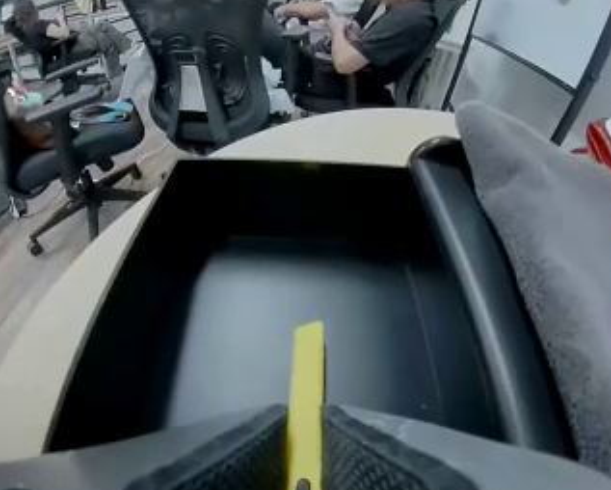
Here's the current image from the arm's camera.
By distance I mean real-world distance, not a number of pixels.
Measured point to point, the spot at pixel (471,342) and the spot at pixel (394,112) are thirty-eight centimetres apart.
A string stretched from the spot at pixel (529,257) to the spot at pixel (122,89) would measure one hundred thirty-two centimetres.
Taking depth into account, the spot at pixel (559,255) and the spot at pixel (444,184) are six centimetres apart.
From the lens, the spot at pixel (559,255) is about seven centimetres away.
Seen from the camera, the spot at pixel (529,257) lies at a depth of eight centimetres.
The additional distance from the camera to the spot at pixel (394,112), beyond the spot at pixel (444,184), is twenty-six centimetres.
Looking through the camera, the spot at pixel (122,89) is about ninety-five centimetres away.
